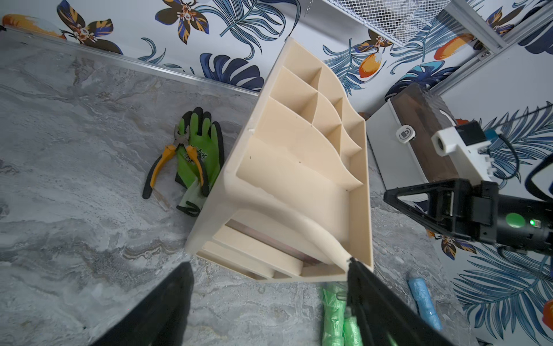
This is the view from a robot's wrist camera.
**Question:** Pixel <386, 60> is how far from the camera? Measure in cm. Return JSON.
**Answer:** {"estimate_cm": 61}

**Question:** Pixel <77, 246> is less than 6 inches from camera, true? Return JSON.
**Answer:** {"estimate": false}

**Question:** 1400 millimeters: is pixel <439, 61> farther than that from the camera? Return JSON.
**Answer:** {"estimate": false}

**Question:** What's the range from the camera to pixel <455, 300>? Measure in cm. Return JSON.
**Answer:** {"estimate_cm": 58}

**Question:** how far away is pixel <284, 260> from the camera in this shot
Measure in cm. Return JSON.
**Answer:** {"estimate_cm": 23}

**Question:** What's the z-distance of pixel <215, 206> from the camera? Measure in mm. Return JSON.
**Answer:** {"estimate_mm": 145}

